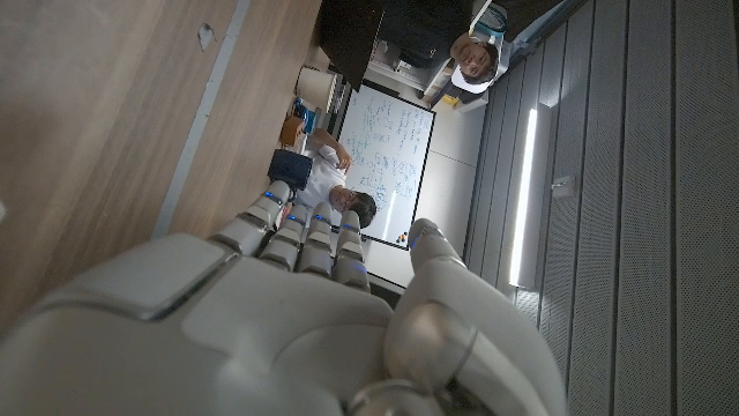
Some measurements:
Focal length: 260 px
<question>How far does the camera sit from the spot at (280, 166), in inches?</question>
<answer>The spot at (280, 166) sits about 24.7 in away.</answer>
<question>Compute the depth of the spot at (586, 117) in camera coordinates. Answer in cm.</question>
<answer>160.3 cm, roughly.</answer>
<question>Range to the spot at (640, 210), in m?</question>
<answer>About 1.207 m.</answer>
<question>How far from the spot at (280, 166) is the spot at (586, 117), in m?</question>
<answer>It comes to 1.924 m.</answer>
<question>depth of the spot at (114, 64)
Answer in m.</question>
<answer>I'd say 0.124 m.</answer>
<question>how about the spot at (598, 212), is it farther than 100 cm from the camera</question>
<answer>yep</answer>
